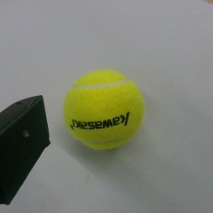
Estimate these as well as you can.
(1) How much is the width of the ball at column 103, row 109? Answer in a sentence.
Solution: My estimate is 2.3 inches.
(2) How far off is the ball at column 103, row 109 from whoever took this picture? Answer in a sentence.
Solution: It's about 5.2 inches away.
